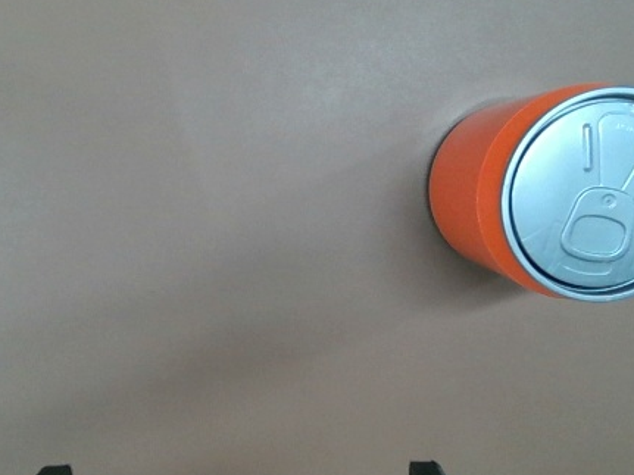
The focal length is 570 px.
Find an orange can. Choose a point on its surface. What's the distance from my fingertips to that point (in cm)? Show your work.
Where the fingertips would meet: at (242, 471), depth ≈ 16.4 cm
Orange can: at (575, 188), depth ≈ 43.3 cm
Ahead = object depth − fingertip depth = 43.3 − 16.4 = 26.9 cm
Right of the fingertips ≈ 23.7 cm
Down from the fingertips ≈ -11.7 cm
Distance = √(ahead² + right² + down²) = √(26.9² + 23.7² + (-11.7)²) = 37.7 cm
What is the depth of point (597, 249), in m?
0.444
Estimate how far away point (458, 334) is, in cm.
66.9
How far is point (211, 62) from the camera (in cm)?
61.6
